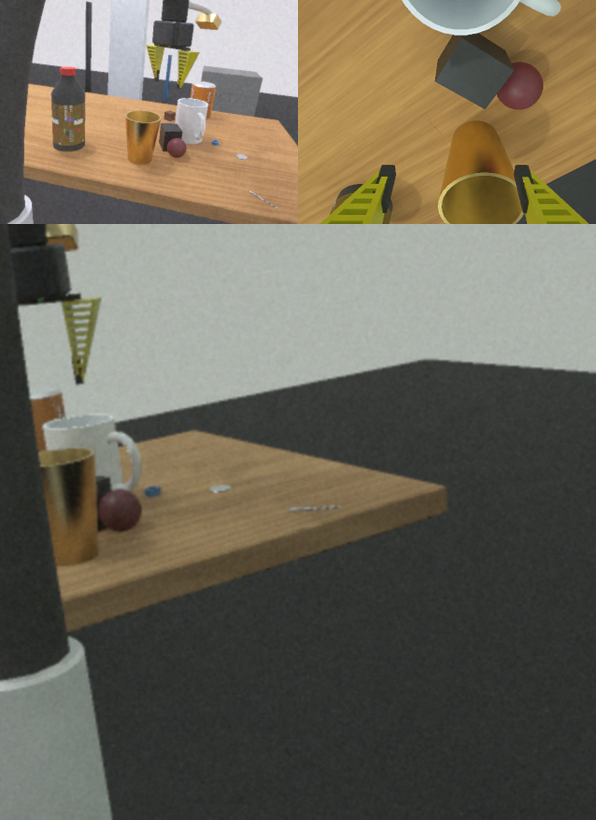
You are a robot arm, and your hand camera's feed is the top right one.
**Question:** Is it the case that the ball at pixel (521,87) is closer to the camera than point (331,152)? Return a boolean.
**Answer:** True

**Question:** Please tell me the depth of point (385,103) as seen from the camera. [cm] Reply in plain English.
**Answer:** Measured from the camera, point (385,103) is 31.4 cm away.

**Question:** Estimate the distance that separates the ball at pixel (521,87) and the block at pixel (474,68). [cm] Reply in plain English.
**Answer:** The 3D distance between the ball at pixel (521,87) and the block at pixel (474,68) comes to 4.7 cm.

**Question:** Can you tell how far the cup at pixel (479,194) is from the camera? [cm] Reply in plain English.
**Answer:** The range from the camera to the cup at pixel (479,194) is 30.1 cm.

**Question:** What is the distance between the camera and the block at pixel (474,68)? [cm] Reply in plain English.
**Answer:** In this image, the depth of the block at pixel (474,68) is roughly 24.1 cm.

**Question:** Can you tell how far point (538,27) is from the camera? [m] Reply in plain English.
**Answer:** From the viewpoint of this photo, point (538,27) is 0.275 m away.

